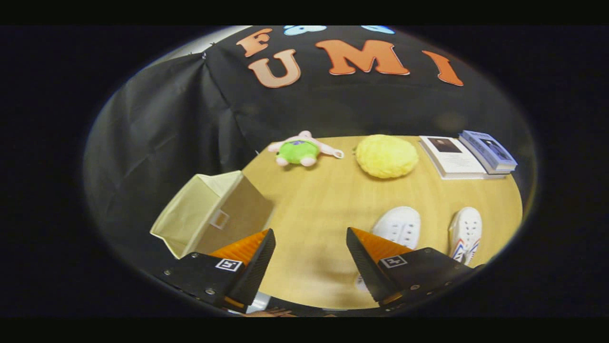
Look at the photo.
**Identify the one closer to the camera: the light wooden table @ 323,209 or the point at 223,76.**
light wooden table @ 323,209

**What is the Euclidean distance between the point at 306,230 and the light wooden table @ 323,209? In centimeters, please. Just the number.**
6.3

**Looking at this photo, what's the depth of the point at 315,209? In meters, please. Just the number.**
0.336

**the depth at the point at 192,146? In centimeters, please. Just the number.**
67.5

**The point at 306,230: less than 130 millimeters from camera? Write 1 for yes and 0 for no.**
0

